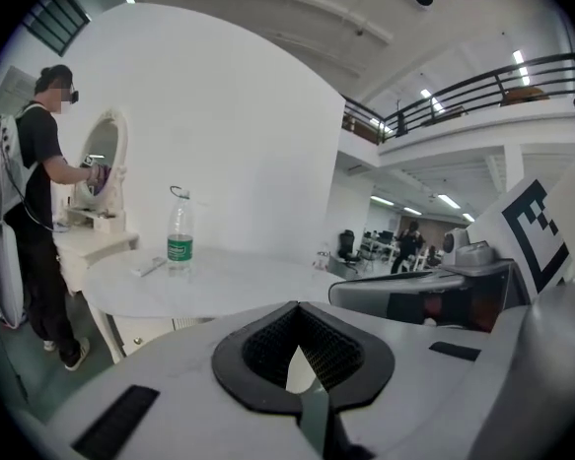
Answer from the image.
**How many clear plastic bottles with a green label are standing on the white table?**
One

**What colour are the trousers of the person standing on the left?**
The person's trousers are black.

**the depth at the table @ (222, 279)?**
556 millimeters

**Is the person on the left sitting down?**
No, they're standing.

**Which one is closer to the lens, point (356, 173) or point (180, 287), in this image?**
Point (180, 287)

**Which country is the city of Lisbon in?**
Portugal

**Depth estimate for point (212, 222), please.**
820 millimeters

